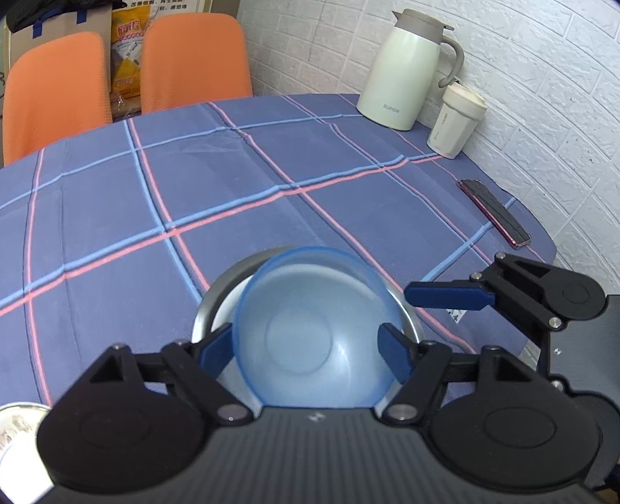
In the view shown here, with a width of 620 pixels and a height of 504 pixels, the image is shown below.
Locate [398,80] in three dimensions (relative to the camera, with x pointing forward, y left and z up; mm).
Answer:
(465, -151, 341)

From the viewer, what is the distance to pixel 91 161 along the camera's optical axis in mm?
270

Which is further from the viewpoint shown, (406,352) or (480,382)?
(406,352)

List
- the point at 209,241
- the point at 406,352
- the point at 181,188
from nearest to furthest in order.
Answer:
1. the point at 406,352
2. the point at 209,241
3. the point at 181,188

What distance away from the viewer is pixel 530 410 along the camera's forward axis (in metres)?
0.051

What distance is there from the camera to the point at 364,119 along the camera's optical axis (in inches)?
21.06

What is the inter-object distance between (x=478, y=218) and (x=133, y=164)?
489mm

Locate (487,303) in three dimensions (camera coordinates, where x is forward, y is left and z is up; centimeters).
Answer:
(14.2, -9.4, -2.6)

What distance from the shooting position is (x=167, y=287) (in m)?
0.203

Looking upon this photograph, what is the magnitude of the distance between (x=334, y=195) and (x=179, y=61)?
746 mm

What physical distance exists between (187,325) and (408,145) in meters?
0.485

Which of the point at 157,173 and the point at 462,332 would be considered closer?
the point at 462,332

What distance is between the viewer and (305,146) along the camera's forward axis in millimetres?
394

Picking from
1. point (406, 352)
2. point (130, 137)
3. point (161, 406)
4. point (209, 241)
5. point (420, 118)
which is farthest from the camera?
point (420, 118)

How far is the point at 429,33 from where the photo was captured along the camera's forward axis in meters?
0.389

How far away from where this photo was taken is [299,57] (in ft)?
2.617

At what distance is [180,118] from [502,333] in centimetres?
52.6

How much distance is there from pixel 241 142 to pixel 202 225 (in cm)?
16.4

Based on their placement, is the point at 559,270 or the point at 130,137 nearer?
the point at 559,270

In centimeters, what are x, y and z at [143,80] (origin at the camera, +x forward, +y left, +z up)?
(60.2, 51.1, 51.1)

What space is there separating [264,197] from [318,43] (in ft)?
2.402

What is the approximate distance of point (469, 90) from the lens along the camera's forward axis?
417 millimetres

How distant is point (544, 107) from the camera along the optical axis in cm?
37.1
